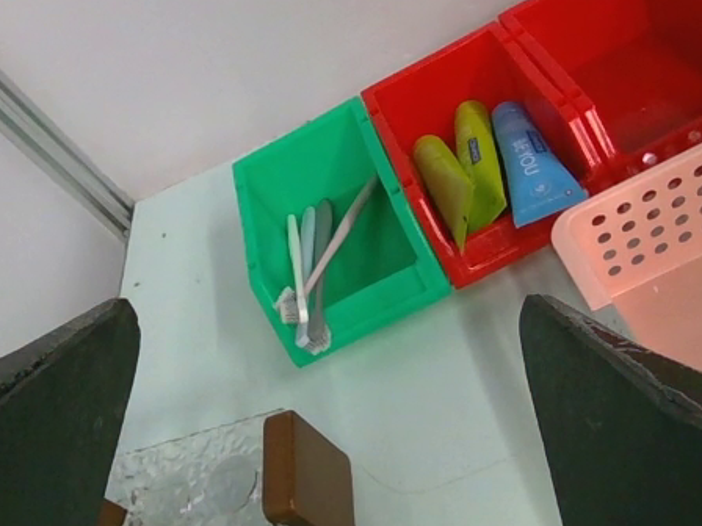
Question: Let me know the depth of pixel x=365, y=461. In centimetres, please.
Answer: ~43.7cm.

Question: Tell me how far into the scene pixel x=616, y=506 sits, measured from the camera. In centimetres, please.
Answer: ~10.1cm.

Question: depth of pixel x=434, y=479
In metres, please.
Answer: ~0.411m.

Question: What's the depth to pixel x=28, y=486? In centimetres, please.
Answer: ~9.8cm.

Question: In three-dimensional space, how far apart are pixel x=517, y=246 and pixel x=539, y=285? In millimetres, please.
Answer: ~36mm.

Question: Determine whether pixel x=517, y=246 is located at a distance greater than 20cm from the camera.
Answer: Yes.

